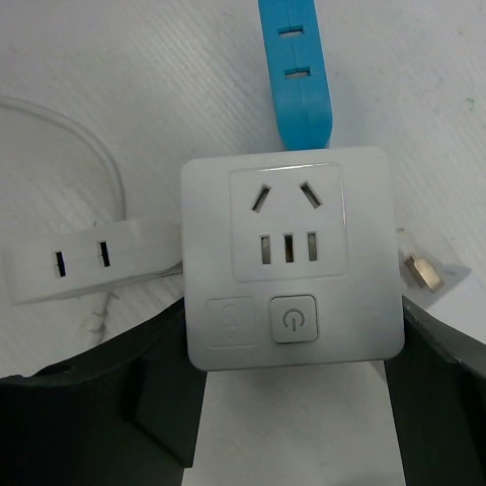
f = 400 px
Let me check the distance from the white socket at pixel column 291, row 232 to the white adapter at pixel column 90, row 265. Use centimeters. 6 centimeters
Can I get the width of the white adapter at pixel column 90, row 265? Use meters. 0.02 meters
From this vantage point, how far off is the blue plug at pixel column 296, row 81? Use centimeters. 11 centimeters
